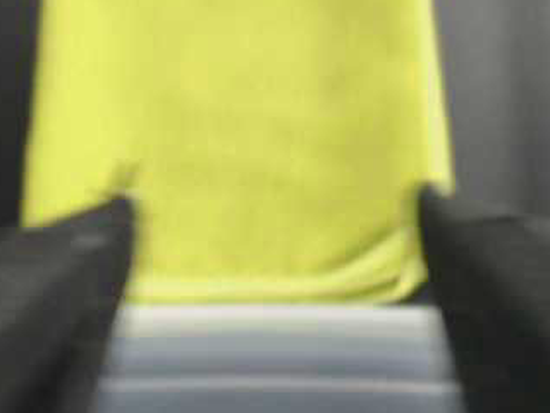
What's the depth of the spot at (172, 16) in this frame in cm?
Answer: 42.5 centimetres
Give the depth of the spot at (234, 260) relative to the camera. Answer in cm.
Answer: 39.3 centimetres
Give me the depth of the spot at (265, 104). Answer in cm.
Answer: 41.1 centimetres
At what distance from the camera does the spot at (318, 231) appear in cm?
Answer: 39.5 centimetres
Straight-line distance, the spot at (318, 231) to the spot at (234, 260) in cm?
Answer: 3.2 centimetres
